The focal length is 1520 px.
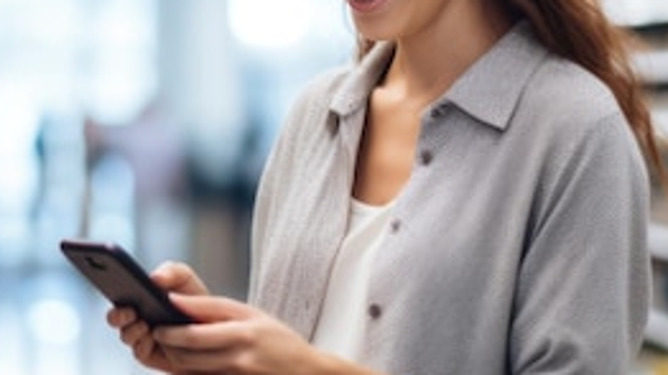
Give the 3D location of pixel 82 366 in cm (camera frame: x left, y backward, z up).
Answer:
(155, -934, -110)

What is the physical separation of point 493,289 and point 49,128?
11.3 m

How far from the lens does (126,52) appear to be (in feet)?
48.4

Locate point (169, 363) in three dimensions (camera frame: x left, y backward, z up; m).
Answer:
(0.18, -1.68, -0.19)

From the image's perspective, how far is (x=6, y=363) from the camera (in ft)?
30.5

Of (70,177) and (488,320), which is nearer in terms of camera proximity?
(488,320)

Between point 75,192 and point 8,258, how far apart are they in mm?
1090

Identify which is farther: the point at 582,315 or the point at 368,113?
the point at 368,113

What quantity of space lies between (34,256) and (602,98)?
1198cm

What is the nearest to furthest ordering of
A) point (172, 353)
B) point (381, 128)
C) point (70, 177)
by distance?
point (172, 353)
point (381, 128)
point (70, 177)

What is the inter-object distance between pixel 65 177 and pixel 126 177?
534 mm

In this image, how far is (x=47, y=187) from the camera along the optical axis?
1272 centimetres

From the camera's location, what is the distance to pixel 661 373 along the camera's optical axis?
6.33 metres

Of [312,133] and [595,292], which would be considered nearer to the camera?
[595,292]

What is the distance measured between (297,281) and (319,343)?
0.08 m

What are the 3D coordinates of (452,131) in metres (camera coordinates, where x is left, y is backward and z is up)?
(-0.14, -1.78, 0.07)

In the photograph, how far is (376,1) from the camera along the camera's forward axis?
178 cm

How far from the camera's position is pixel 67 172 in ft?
43.0

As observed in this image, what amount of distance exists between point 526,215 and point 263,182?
46 centimetres

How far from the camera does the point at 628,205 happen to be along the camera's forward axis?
1.66 meters

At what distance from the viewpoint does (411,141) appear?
188cm

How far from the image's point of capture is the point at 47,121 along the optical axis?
1258 centimetres

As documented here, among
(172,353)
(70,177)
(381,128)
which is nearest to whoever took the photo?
(172,353)
